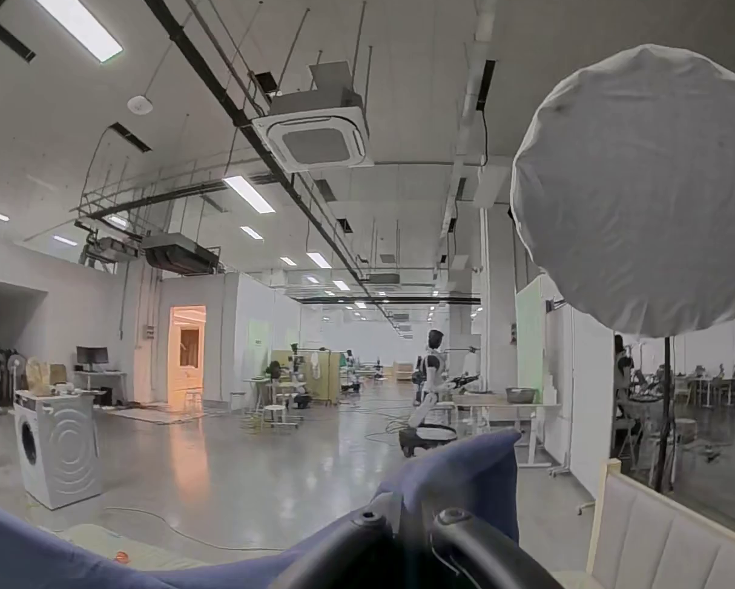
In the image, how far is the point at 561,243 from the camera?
86.7cm

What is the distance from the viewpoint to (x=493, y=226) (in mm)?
5925

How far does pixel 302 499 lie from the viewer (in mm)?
2604

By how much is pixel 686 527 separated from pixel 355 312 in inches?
275.44

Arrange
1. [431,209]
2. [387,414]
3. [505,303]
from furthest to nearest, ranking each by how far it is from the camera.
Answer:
1. [431,209]
2. [387,414]
3. [505,303]

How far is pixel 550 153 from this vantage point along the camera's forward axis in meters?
0.762

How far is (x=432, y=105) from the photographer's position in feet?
16.431

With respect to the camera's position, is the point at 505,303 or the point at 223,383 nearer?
the point at 505,303

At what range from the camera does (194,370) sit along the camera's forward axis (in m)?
7.006

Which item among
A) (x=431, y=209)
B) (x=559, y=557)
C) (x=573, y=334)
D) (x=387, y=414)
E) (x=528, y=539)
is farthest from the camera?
(x=431, y=209)

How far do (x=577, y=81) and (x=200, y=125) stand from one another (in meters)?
6.367

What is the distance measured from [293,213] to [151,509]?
20.291 feet

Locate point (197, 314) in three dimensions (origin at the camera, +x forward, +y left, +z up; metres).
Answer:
(7.200, 3.815, -0.345)

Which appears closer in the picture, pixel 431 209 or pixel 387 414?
pixel 387 414

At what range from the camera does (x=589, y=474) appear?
7.121 ft

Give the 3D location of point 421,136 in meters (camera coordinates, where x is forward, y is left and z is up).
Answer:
(5.765, -0.869, 2.857)

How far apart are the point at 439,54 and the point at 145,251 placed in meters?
6.455

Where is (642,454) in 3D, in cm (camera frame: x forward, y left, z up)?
(288.0, -326.6, -183.2)

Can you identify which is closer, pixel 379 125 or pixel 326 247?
pixel 379 125

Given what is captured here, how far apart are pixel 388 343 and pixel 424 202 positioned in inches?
127.60

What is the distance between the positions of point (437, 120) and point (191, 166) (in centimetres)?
488.2

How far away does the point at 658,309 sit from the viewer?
758 millimetres

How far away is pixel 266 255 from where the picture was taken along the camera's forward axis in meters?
8.202
